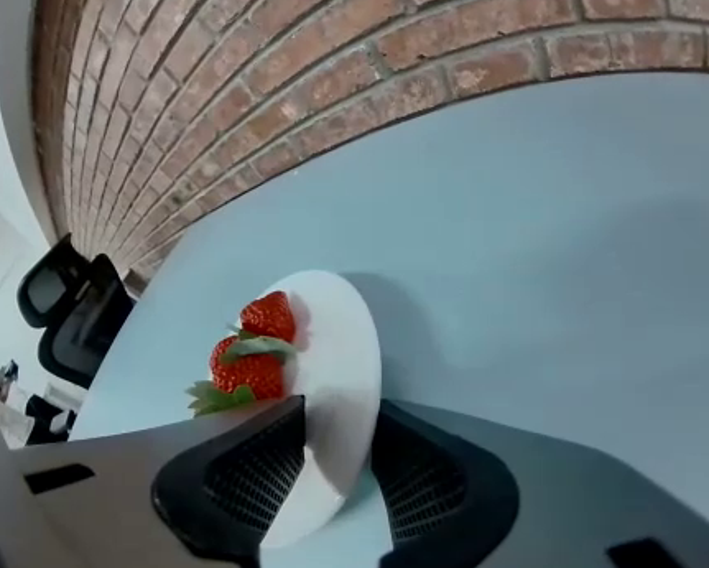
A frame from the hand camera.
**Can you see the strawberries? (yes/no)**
Yes.

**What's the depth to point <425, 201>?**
Around 18.3 centimeters.

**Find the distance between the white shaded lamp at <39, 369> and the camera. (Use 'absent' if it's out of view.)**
absent

